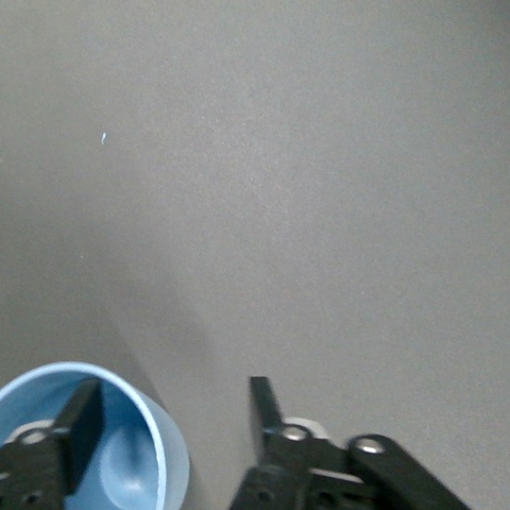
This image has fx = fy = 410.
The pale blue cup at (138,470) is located 8 centimetres from the end effector's fingertips.
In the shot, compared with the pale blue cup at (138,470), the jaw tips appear higher.
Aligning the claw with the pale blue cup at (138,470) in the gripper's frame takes 2 centimetres to the left and 6 centimetres down.
